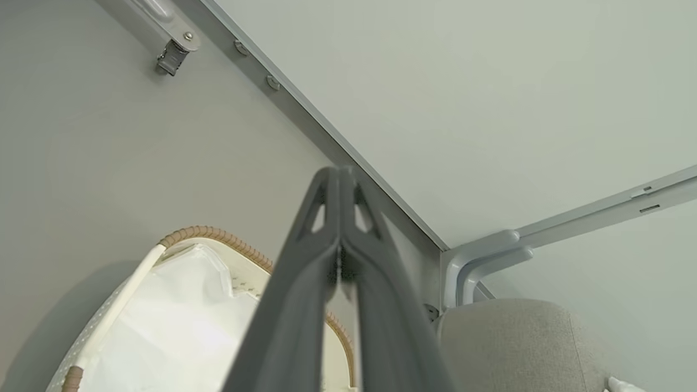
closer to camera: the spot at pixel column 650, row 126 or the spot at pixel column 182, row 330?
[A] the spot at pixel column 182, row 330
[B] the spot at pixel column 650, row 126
A
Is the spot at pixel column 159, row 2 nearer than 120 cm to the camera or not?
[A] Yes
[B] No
A
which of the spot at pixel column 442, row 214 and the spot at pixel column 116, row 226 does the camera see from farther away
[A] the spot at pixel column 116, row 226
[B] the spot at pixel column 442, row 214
B
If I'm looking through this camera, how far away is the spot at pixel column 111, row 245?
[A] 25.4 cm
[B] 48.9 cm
B
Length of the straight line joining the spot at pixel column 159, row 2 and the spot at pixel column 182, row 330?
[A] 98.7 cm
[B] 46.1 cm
B
